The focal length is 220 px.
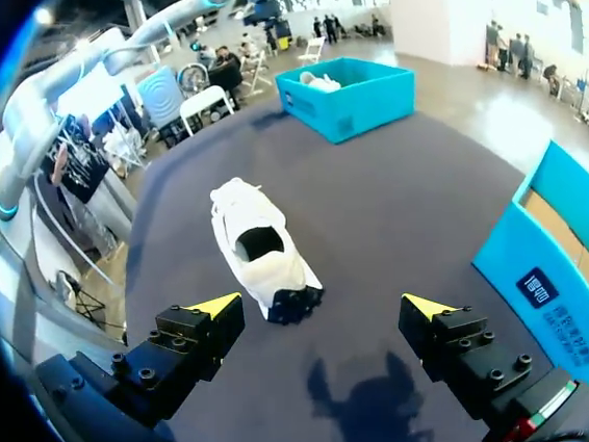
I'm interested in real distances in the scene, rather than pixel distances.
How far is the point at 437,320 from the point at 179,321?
0.101 metres

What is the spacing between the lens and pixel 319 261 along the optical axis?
0.333 meters

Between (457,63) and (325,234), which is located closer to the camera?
(325,234)

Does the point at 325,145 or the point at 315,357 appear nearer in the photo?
the point at 315,357

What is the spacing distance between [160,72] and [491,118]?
176.46 inches

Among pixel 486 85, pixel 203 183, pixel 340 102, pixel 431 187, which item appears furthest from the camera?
pixel 486 85

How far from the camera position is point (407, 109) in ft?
1.715

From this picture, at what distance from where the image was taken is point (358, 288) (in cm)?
28.9

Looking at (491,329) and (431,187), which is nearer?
(491,329)

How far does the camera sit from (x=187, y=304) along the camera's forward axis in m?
0.344

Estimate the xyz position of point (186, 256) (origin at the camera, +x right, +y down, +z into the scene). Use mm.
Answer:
(-228, 73, 417)

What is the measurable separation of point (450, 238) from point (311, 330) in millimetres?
257

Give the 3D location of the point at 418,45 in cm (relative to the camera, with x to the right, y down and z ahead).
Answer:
(281.0, -428.5, 334.1)

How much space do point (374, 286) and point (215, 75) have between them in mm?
2772

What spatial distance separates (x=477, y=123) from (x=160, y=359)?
2953 mm

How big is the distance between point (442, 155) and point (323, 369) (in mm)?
490

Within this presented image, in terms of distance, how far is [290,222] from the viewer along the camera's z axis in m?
0.397

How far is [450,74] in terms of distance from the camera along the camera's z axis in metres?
2.799

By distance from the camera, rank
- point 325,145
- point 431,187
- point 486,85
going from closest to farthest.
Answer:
1. point 431,187
2. point 325,145
3. point 486,85

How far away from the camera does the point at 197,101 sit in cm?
161.6

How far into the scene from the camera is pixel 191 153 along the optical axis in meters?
0.739

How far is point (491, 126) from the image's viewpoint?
5.294ft

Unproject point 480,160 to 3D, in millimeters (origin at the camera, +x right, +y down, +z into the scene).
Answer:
(431, -144, 364)
